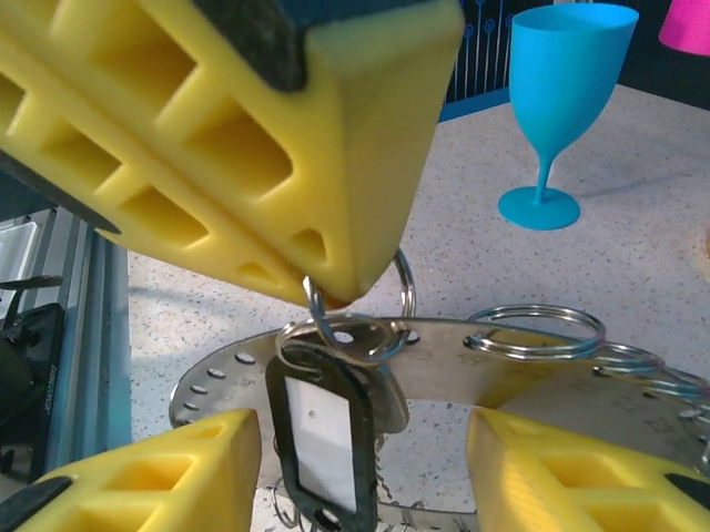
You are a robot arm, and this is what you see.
Q: Find the distance between the spot at pixel (448, 504) and the camera.
A) 39.9 cm
B) 22.7 cm
A: B
Q: Estimate the camera's range to the spot at pixel (501, 162).
A) 88.9 cm
B) 157.7 cm
C) 50.1 cm
D) 28.2 cm
A: C
Q: Could you check which is nearer to the camera, the spot at pixel (631, 139) or the black-tagged key seen at (324, 438)?
A) the spot at pixel (631, 139)
B) the black-tagged key seen at (324, 438)
A: B
Q: is the spot at pixel (548, 375) nearer to camera compared to the spot at pixel (523, 245)
A) No
B) Yes
A: B
Q: Figure out whether the spot at pixel (632, 276) or the spot at pixel (271, 360) is nearer the camera.
A) the spot at pixel (271, 360)
B) the spot at pixel (632, 276)
A: A
Q: Give an estimate of the distance between the black-tagged key seen at (324, 438) and the spot at pixel (501, 162).
A) 47.1 cm
B) 90.0 cm
A: A
